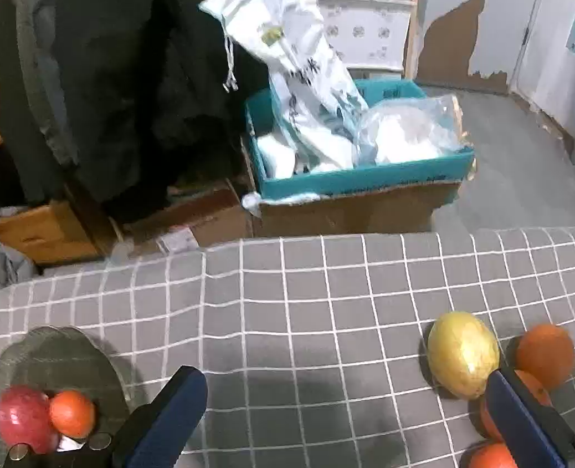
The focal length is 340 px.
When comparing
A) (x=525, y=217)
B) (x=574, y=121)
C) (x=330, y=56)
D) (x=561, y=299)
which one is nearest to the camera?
(x=561, y=299)

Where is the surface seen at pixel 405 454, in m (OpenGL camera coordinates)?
(0.089, -0.176, -0.218)

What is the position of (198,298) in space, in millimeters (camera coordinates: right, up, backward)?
(-85, -58, -308)

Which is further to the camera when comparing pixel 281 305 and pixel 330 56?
pixel 330 56

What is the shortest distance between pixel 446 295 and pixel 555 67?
168.2 cm

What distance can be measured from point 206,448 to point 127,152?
1.508ft

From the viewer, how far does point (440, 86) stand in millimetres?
1507

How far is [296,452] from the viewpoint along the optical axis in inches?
8.62

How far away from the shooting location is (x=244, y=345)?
274 mm

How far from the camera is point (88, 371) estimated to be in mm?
279

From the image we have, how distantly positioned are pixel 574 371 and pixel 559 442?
318 mm

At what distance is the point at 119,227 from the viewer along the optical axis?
86.1 cm

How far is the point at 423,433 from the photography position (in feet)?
0.752

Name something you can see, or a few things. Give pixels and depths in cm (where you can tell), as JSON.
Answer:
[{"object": "red apple", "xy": [23, 418]}, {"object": "yellow fruit", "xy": [463, 354], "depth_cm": 21.7}, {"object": "glass bowl", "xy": [48, 357]}, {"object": "small tangerine", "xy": [71, 413], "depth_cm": 22.3}]

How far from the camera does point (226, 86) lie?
44.8cm

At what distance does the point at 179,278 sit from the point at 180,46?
38.9 cm

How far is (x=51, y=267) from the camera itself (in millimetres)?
819
